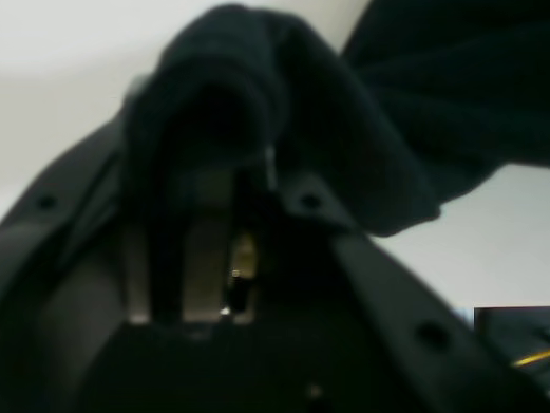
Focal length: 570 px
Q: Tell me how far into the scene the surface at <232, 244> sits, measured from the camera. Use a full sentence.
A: From the lens, the surface at <232, 244> is about 9.6cm away.
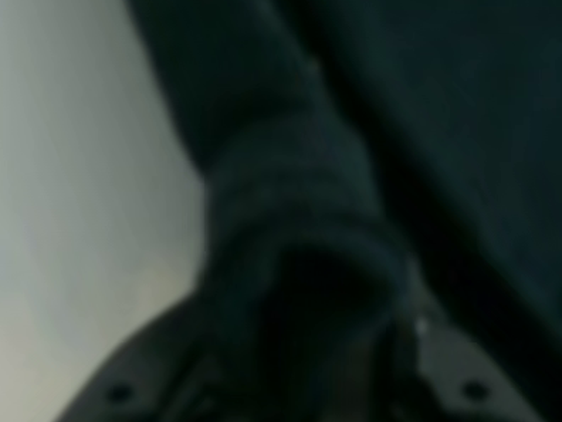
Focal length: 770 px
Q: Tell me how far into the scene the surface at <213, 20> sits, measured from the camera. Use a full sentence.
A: From the lens, the surface at <213, 20> is about 12.2cm away.
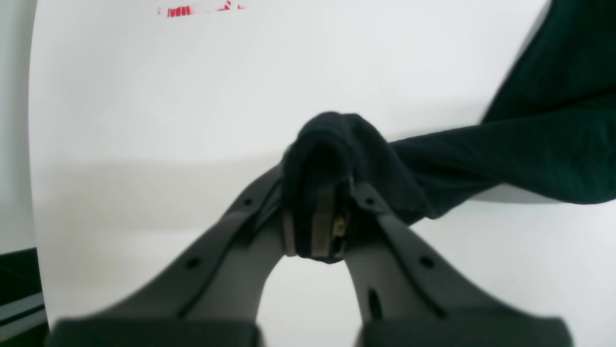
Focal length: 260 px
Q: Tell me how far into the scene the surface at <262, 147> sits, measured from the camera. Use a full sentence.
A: From the lens, the surface at <262, 147> is about 22.8cm away.
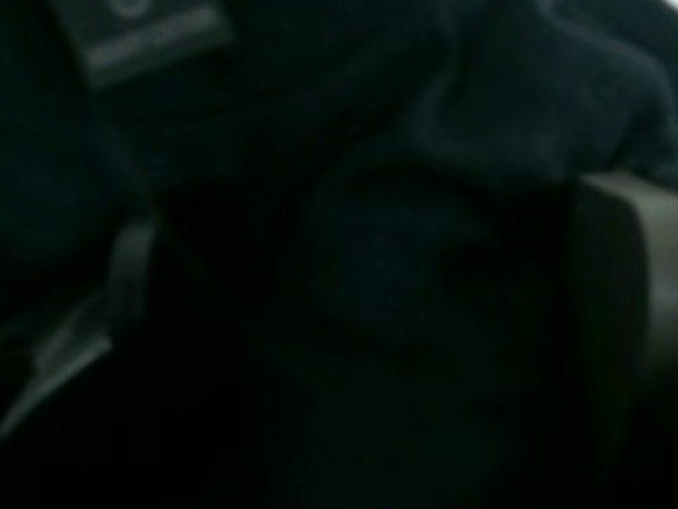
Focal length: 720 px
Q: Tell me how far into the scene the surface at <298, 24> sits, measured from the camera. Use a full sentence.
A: From the lens, the surface at <298, 24> is about 10.9cm away.
